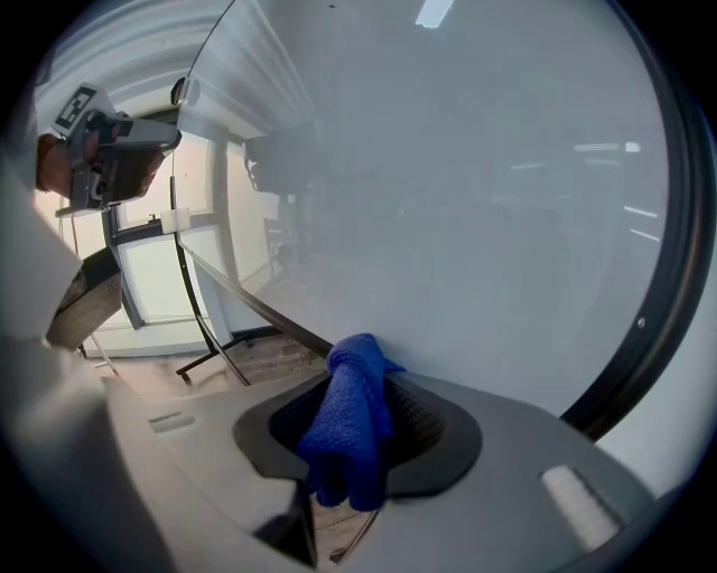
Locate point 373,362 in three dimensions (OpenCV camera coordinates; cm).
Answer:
(0.8, 4.4, 9.0)

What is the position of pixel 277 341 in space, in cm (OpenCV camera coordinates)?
(-62.4, 44.2, 118.3)

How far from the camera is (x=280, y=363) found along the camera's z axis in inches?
40.79

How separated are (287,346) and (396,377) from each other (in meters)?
1.279

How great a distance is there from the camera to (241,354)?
102.7cm

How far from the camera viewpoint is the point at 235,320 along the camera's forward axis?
1.081 metres

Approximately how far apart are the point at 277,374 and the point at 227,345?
16.41 inches

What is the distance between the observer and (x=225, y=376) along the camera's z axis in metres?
0.882

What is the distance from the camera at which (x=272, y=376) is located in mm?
941

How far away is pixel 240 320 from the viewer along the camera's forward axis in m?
1.098

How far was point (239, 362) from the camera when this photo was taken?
0.974 meters

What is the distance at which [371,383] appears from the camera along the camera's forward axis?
8.2 cm
